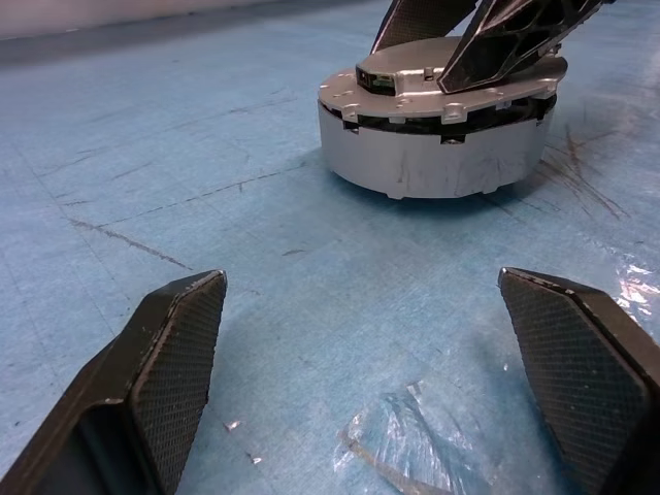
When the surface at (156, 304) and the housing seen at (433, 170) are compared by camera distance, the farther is the housing seen at (433, 170).
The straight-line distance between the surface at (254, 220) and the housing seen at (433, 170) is 6.9 centimeters.
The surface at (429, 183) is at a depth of 14.2 centimeters.
